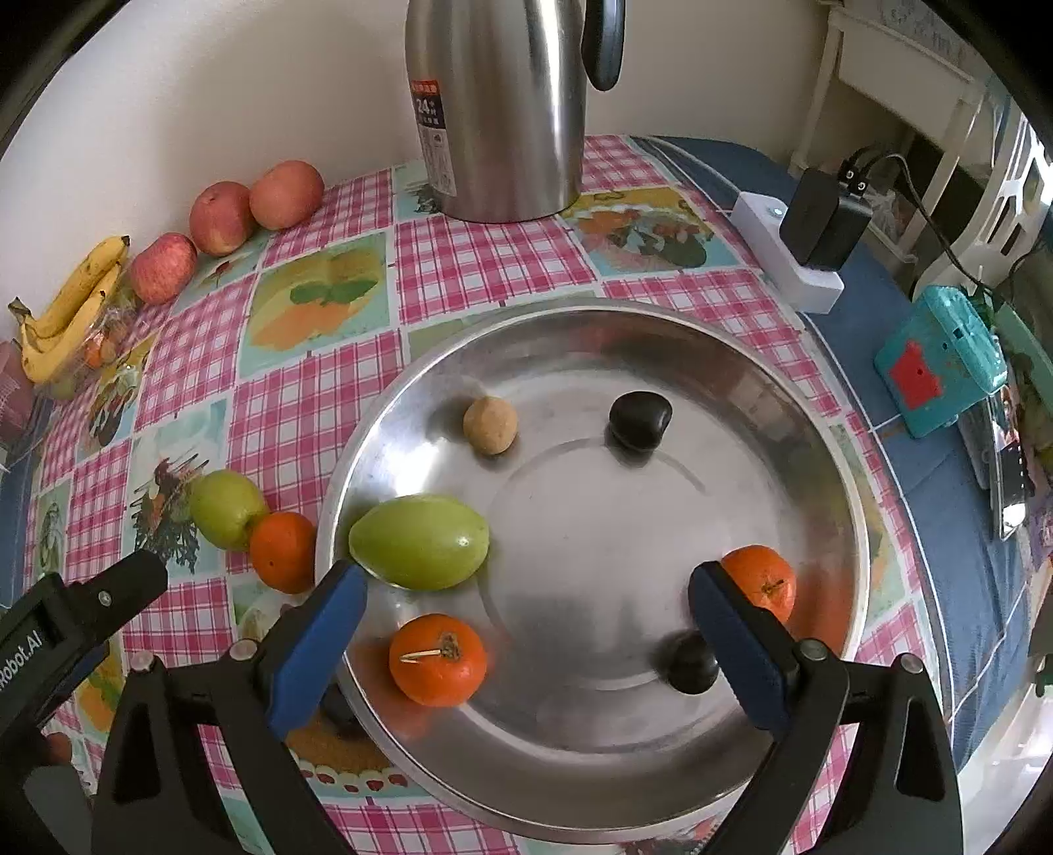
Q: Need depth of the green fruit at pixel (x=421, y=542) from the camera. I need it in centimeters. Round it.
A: 14 cm
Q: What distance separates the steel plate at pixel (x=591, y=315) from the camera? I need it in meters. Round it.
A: 0.19 m
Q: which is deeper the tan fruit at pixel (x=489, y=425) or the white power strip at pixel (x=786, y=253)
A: the white power strip
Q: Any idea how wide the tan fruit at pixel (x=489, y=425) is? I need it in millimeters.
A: 25 mm
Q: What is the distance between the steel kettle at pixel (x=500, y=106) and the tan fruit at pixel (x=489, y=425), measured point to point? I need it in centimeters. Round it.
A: 21 cm
